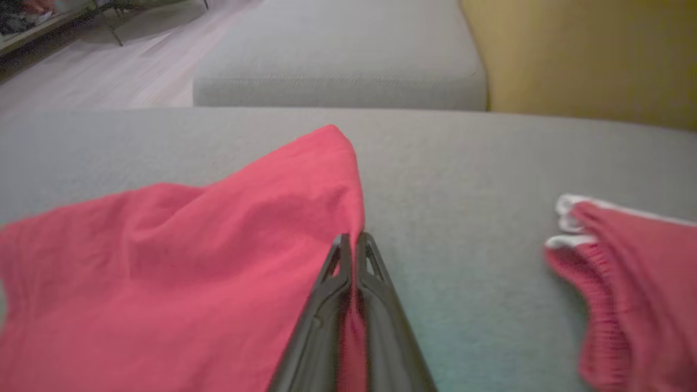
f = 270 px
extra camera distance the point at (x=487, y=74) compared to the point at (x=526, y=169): 22 cm
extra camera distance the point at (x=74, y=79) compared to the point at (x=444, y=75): 89 cm
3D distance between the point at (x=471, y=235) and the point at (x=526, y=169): 9 cm
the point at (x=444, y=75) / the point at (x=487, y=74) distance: 8 cm
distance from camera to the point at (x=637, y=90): 32 cm
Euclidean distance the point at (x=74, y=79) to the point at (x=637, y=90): 212 cm
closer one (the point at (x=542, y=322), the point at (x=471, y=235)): the point at (x=542, y=322)
